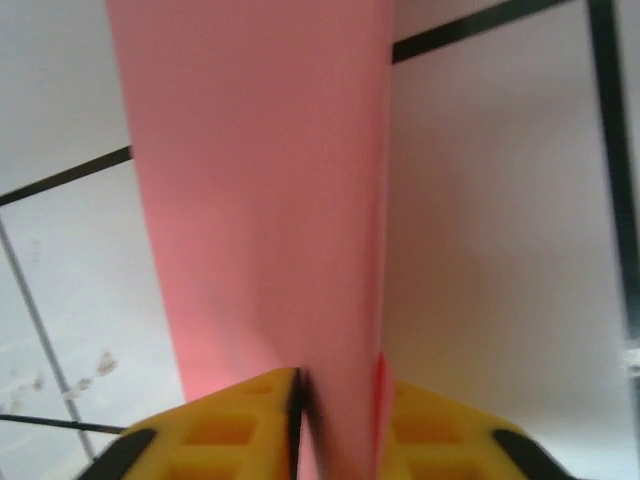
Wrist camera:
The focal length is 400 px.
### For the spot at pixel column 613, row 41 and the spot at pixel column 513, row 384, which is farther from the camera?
It would be the spot at pixel column 513, row 384.

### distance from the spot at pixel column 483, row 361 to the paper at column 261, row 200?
My estimate is 65 mm.

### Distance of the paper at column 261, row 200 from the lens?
The depth is 98 mm.

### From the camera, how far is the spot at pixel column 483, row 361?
Looks like 90 mm.

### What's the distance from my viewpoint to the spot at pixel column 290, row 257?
Its depth is about 99 mm.

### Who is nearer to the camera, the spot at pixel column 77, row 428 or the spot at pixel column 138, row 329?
The spot at pixel column 138, row 329 sits closer.

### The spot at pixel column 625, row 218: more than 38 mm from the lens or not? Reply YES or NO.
YES

